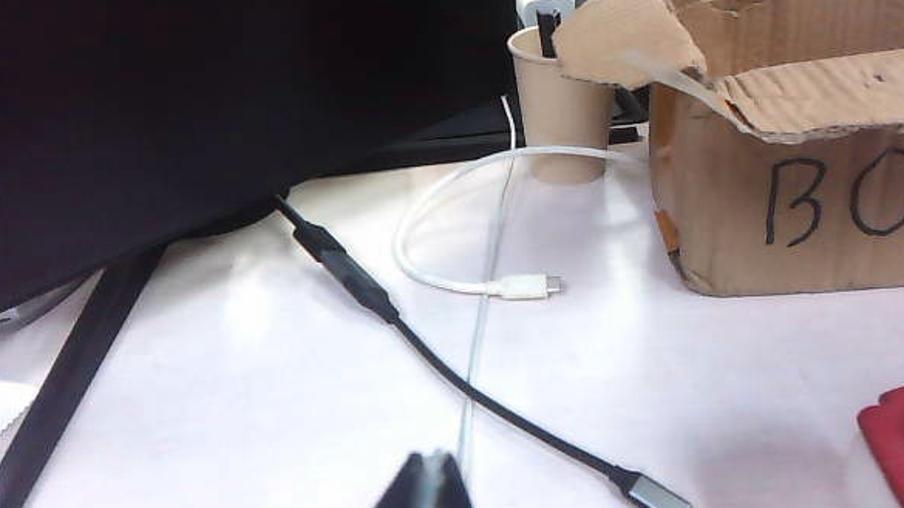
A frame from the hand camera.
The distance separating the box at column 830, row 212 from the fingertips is 12 inches.
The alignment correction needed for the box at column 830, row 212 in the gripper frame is 7 inches to the right and 4 inches down.
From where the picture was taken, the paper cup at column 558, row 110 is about 18 inches away.
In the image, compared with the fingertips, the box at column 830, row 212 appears higher.
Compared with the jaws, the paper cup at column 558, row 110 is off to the right.
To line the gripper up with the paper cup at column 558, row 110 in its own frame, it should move 2 inches to the right and 4 inches down.
